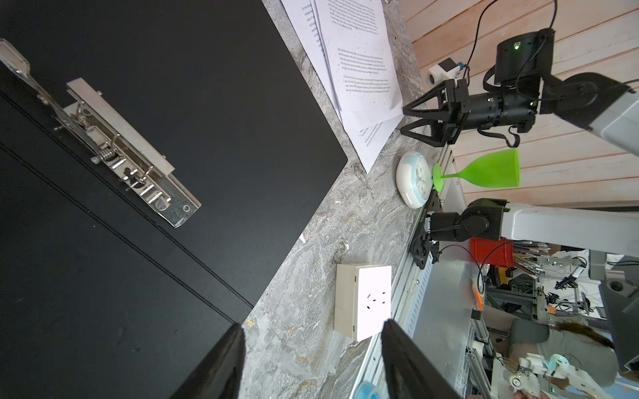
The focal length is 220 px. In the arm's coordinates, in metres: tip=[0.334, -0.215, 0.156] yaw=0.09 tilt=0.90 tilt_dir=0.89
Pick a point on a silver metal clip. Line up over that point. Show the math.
Silver metal clip: at (90, 118)
Spot straight below the gripper: (205, 284)
Offset right in the image ≈ -0.082 m
Offset up in the image ≈ 0.111 m
Image right, in the arm's axes = (cos(yaw), sin(yaw)) = (cos(0.09), sin(0.09)) = (0.996, 0.090)
Image up, in the arm's axes = (-sin(yaw), cos(yaw)) = (-0.090, 0.996)
Move = offset right × image right + offset up × image up = -0.082 × (0.996, 0.090) + 0.111 × (-0.090, 0.996) = (-0.092, 0.103) m
New position = tip + move = (0.334, -0.215) + (-0.092, 0.103) = (0.242, -0.112) m
Distance to move = √((-0.092)² + 0.103²) = 0.138 m
Lined up before the move (within 0.02 m)? 0.138 ≥ 0.02, so no
